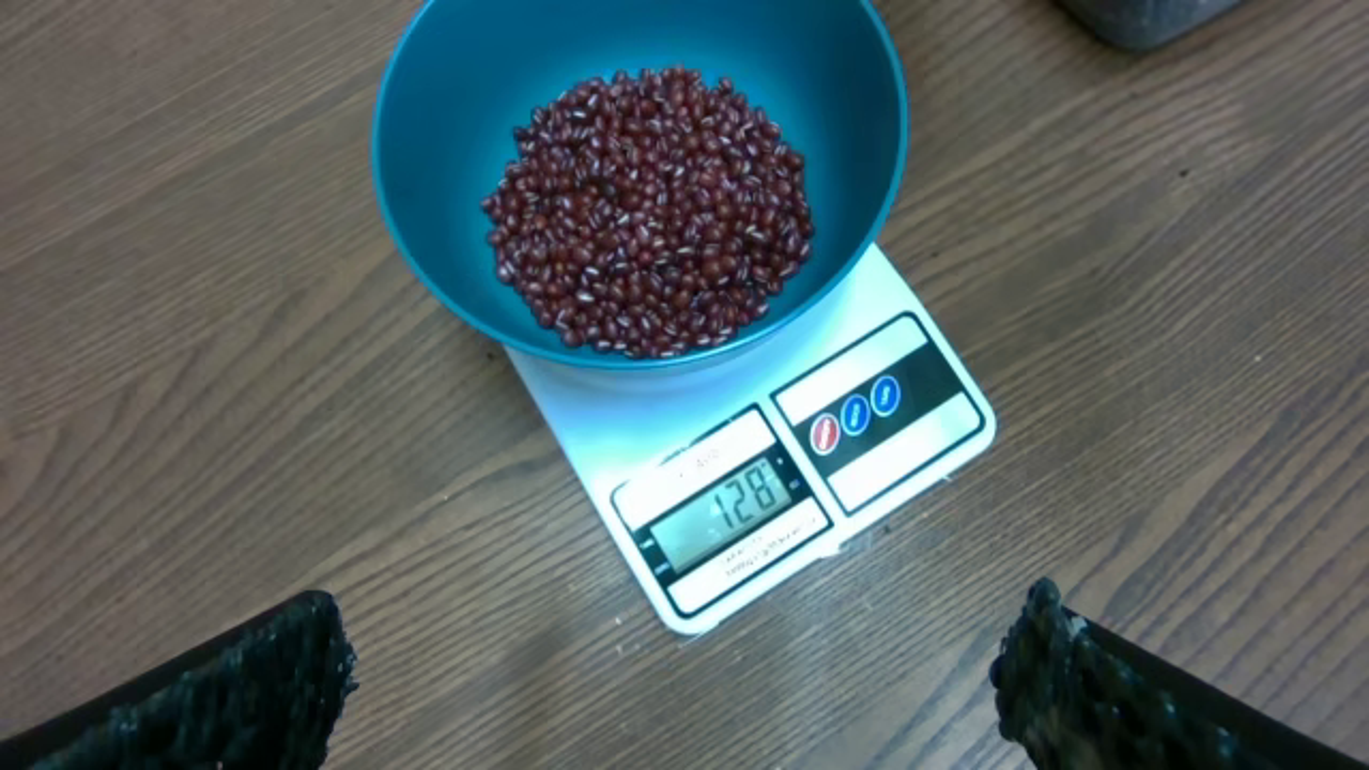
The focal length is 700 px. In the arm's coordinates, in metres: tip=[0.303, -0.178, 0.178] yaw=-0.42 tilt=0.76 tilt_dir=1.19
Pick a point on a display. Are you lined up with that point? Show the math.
Display: at (739, 503)
Where the gripper would land, going straight down: (702, 612)
Offset right in the picture: about 0.014 m
Offset up in the picture: about 0.040 m
Picture right, in the arm's axes = (cos(yaw), sin(yaw)) = (cos(-0.42), sin(-0.42)) = (0.913, -0.408)
Picture up, in the arm's axes = (-sin(yaw), cos(yaw)) = (0.408, 0.913)
Move = offset right * picture right + offset up * picture up = 0.014 * (0.913, -0.408) + 0.040 * (0.408, 0.913) = (0.029, 0.031) m
Goal = tip + move = (0.303, -0.178) + (0.029, 0.031) = (0.332, -0.147) m
Length of the move = sqrt(0.029^2 + 0.031^2) = 0.042 m
Lined up (within 0.02 m)? 0.042 >= 0.02, so no
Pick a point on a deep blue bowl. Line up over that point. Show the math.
Deep blue bowl: at (493, 56)
Where the gripper would land, going straight down: (702, 612)
Offset right in the picture: about -0.077 m
Offset up in the picture: about 0.197 m
Picture right, in the arm's axes = (cos(yaw), sin(yaw)) = (cos(-0.42), sin(-0.42)) = (0.913, -0.408)
Picture up, in the arm's axes = (-sin(yaw), cos(yaw)) = (0.408, 0.913)
Move = offset right * picture right + offset up * picture up = -0.077 * (0.913, -0.408) + 0.197 * (0.408, 0.913) = (0.010, 0.211) m
Goal = tip + move = (0.303, -0.178) + (0.010, 0.211) = (0.313, 0.033) m
Length of the move = sqrt(0.010^2 + 0.211^2) = 0.211 m
Lined up to begin with (within 0.02 m)? 0.211 >= 0.02, so no
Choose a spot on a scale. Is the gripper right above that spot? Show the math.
Scale: at (743, 456)
Where the gripper would land, going straight down: (702, 612)
Offset right in the picture: about 0.016 m
Offset up in the picture: about 0.057 m
Picture right, in the arm's axes = (cos(yaw), sin(yaw)) = (cos(-0.42), sin(-0.42)) = (0.913, -0.408)
Picture up, in the arm's axes = (-sin(yaw), cos(yaw)) = (0.408, 0.913)
Move = offset right * picture right + offset up * picture up = 0.016 * (0.913, -0.408) + 0.057 * (0.408, 0.913) = (0.038, 0.046) m
Goal = tip + move = (0.303, -0.178) + (0.038, 0.046) = (0.341, -0.132) m
Length of the move = sqrt(0.038^2 + 0.046^2) = 0.060 m
Lined up (within 0.02 m)? 0.060 >= 0.02, so no
